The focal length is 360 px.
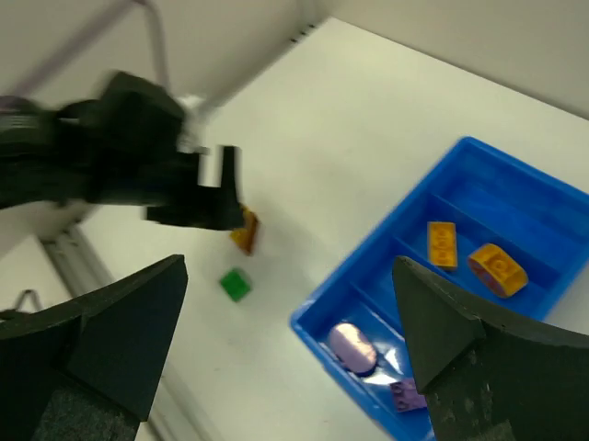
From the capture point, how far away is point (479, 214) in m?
0.502

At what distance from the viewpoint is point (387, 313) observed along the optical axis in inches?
16.78

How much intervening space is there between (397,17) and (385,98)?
0.177 meters

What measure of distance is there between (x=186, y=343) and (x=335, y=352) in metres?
0.222

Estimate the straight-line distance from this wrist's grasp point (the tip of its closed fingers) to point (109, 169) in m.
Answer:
0.233

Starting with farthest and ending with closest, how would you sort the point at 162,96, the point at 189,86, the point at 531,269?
the point at 189,86
the point at 531,269
the point at 162,96

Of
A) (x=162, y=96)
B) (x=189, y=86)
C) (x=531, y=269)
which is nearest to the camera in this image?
(x=162, y=96)

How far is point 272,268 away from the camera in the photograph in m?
0.537

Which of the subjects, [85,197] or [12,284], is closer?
[85,197]

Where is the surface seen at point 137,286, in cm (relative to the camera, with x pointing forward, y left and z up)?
(10.7, 4.9, -2.0)

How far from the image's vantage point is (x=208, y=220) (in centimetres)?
41.4

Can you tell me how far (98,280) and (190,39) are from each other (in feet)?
1.570

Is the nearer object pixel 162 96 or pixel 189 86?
pixel 162 96

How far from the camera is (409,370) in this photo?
0.430 m

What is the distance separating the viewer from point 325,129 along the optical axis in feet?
2.094

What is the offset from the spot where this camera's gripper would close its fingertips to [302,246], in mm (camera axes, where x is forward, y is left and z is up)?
(394, -6, -24)

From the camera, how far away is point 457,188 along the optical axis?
0.527 metres

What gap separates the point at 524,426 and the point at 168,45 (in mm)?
765

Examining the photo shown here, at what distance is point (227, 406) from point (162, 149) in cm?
33.8

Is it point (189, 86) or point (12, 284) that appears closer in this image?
point (12, 284)

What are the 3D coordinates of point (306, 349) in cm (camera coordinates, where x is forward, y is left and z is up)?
(47.3, -0.5, -17.3)

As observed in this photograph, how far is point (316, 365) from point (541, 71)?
55.0 cm

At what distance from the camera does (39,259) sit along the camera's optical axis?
63.9cm

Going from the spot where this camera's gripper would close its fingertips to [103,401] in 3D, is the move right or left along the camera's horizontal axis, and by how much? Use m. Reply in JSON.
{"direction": "left", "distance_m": 0.044}

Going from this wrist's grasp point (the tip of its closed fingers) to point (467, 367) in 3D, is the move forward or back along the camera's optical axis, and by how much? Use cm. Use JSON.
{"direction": "back", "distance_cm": 6.6}

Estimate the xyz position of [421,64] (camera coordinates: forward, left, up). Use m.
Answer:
(0.657, -0.219, 0.281)

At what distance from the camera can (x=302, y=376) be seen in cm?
45.9
